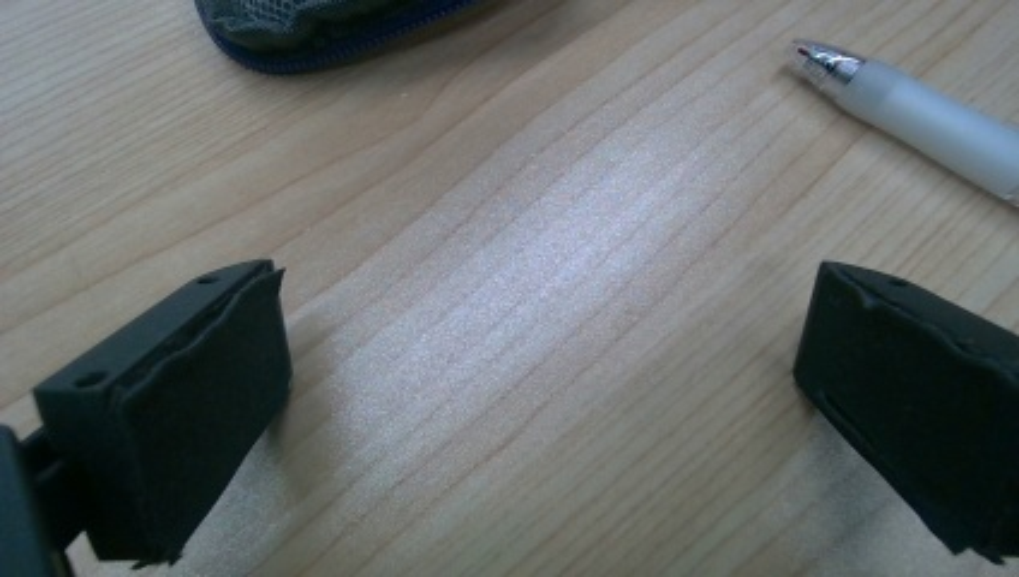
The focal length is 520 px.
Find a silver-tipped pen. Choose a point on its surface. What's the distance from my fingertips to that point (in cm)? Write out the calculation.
Where the fingertips would meet: pixel (556, 298), depth ≈ 11.2 cm
Silver-tipped pen: pixel (914, 114), depth ≈ 11.1 cm
Forward = object depth - fingertip depth = 11.1 - 11.2 = -0.1 cm
Right of the fingertips ≈ 7.7 cm
Down from the fingertips ≈ -4.0 cm
Distance = √(forward² + right² + down²) = √((-0.1)² + 7.7² + (-4.0)²) = 8.7 cm
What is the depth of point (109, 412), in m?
0.05
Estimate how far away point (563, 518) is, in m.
0.09
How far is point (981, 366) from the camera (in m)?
0.06
